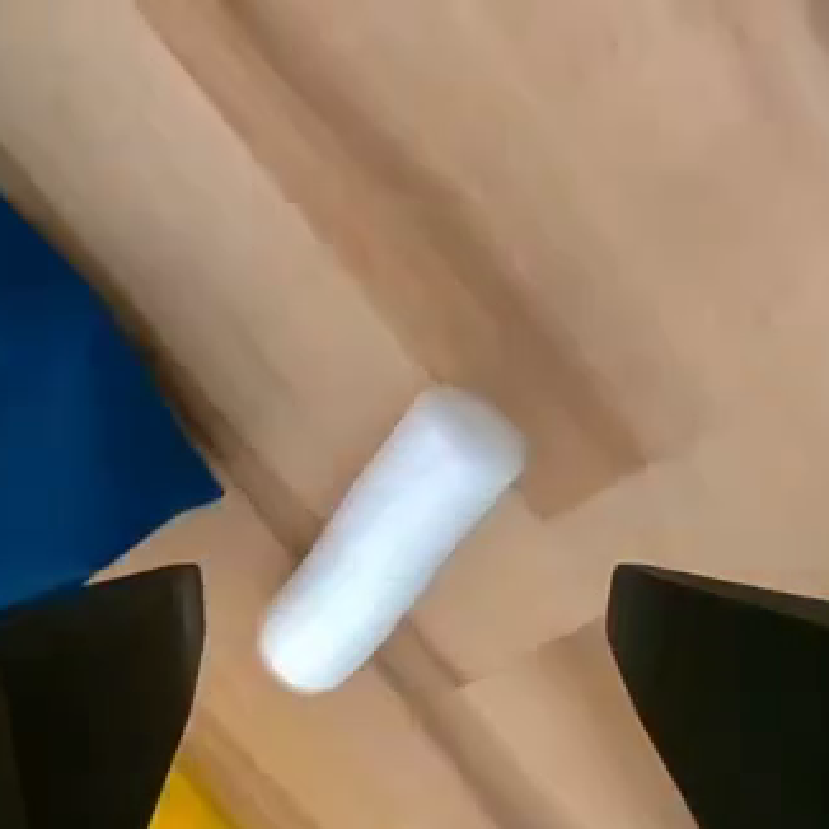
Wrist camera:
Give your best guess for how wide the small white roll is.
Answer:
Somewhere near 2.5 cm.
Tell me the distance between the camera and the small white roll.
Answer:
I'd say 17.1 cm.
